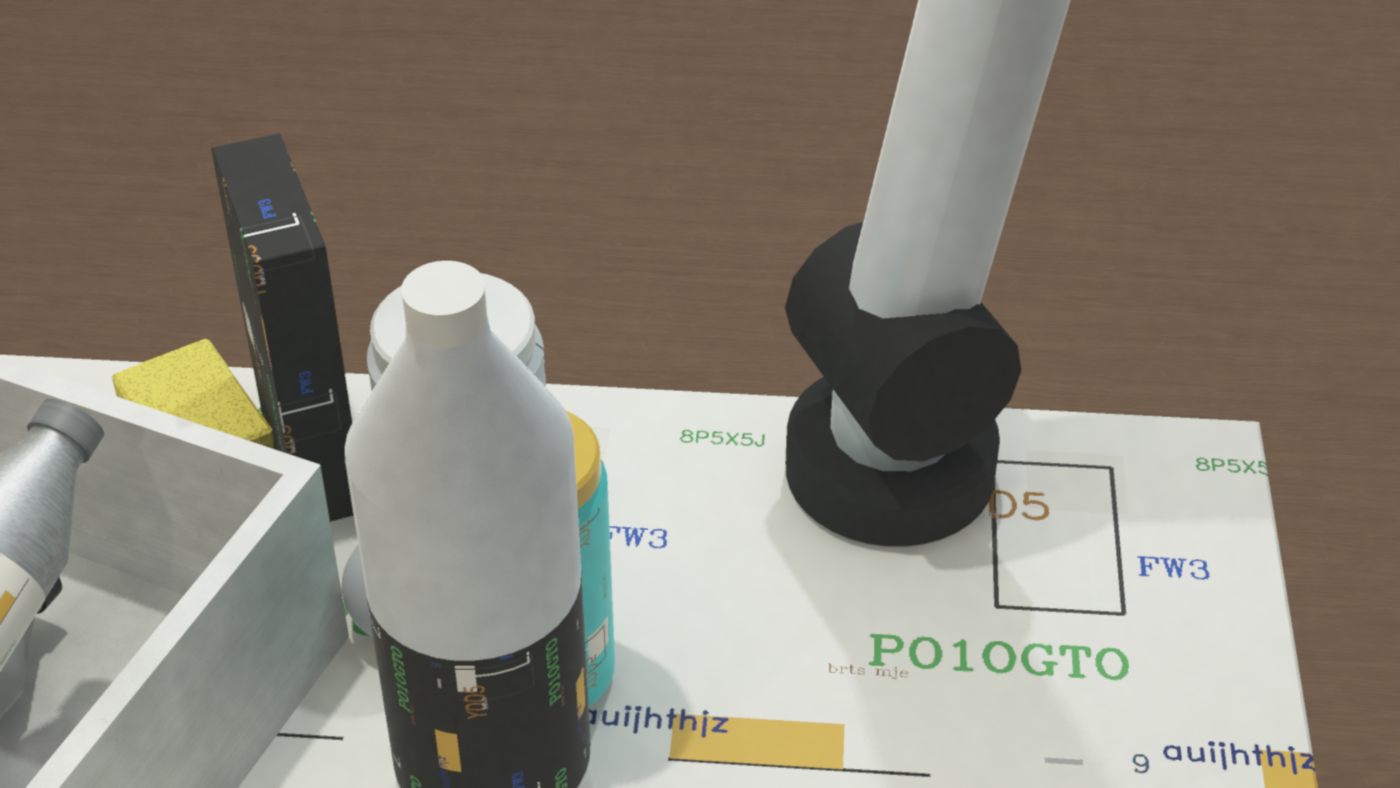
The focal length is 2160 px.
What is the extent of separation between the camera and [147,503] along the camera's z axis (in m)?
1.042

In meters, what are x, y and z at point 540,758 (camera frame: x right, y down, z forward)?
(-0.067, 0.154, 0.911)

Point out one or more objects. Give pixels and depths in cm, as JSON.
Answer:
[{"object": "box", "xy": [287, 308], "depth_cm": 101.9}]

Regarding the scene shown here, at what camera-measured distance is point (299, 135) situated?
93.93 inches

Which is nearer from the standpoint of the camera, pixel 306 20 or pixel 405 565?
pixel 405 565

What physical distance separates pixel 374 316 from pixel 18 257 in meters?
1.310

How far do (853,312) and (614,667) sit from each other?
20.7 cm

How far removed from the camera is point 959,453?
1110mm

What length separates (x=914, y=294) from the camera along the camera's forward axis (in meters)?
1.025

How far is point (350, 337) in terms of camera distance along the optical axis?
2142 millimetres

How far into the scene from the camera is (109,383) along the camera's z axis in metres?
1.199

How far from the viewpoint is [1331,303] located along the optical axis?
7.155ft

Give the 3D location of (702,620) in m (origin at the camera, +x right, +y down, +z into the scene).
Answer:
(0.001, 0.112, 1.074)

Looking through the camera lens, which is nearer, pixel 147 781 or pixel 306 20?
pixel 147 781

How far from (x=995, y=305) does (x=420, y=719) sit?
137.1 cm

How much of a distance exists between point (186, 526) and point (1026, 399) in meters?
1.180

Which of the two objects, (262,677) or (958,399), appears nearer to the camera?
(262,677)

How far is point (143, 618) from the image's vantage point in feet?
3.511
